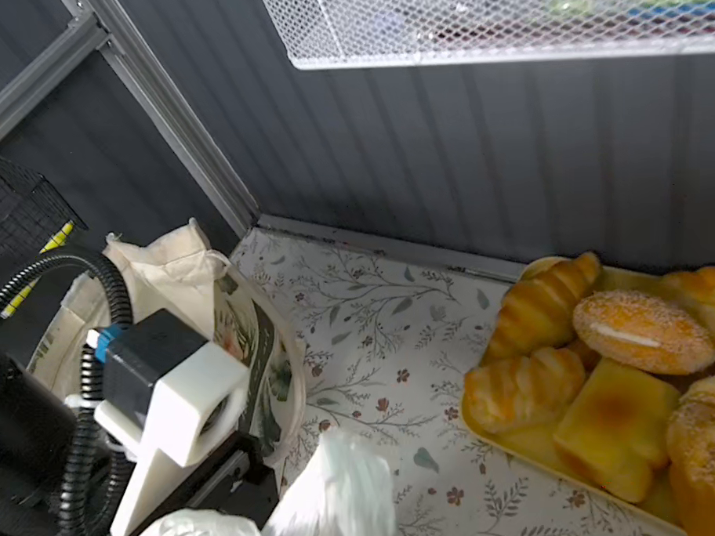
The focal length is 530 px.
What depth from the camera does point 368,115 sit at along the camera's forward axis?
617mm

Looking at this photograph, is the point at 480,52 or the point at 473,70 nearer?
the point at 480,52

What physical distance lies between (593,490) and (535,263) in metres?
0.243

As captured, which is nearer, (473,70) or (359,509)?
(359,509)

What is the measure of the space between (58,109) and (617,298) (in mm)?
697

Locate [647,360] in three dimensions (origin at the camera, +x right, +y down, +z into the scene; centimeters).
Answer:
(24.1, 7.3, 45.8)

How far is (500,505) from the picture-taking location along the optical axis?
50.0 cm

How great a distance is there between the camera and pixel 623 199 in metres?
0.525

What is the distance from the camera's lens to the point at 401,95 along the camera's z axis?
565 mm

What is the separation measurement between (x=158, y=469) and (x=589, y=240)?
520mm

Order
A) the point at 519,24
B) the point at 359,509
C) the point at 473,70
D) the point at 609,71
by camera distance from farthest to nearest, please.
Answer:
the point at 473,70, the point at 609,71, the point at 519,24, the point at 359,509

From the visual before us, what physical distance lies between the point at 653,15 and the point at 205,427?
0.888ft

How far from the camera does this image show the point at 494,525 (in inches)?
19.31

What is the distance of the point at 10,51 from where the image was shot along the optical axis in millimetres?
626

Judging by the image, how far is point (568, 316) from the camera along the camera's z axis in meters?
0.542

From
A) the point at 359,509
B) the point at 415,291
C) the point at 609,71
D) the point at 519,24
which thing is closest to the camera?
the point at 359,509

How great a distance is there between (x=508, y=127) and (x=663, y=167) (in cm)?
13.6

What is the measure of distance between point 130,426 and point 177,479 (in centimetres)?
4.2

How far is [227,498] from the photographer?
0.737ft

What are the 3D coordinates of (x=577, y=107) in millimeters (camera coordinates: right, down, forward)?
(188, -130, 472)

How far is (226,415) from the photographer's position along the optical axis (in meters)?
0.200

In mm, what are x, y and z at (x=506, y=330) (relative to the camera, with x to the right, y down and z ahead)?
(154, 62, 562)

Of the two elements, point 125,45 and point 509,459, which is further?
point 125,45
